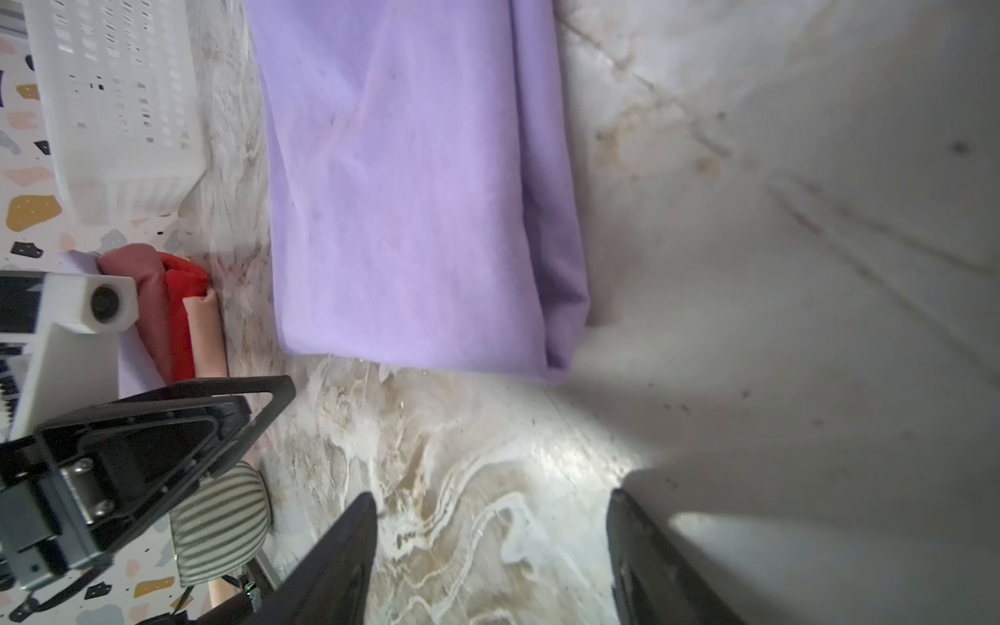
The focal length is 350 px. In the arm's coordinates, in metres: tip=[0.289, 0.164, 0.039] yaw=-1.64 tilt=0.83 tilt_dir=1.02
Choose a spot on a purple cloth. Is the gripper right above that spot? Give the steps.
Purple cloth: at (428, 250)
Spot straight below the gripper: (541, 471)
Offset right in the picture ≈ -0.022 m
Offset up in the picture ≈ 0.065 m
Picture right, in the arm's axes = (cos(yaw), sin(yaw)) = (cos(-1.64), sin(-1.64)) = (-0.069, -0.998)
Picture up, in the arm's axes = (-sin(yaw), cos(yaw)) = (0.998, -0.069)
Move = offset right × picture right + offset up × picture up = -0.022 × (-0.069, -0.998) + 0.065 × (0.998, -0.069) = (0.066, 0.017) m
New position = tip + move = (0.289, 0.164) + (0.066, 0.017) = (0.355, 0.181) m
Distance to move = √(0.066² + 0.017²) = 0.068 m
Lined up (within 0.02 m)? 0.068 ≥ 0.02, so no
